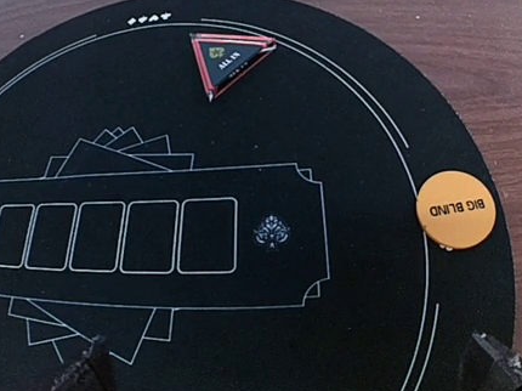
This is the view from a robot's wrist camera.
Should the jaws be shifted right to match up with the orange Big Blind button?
Yes.
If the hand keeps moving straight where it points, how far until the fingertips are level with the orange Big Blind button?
About 12.8 cm.
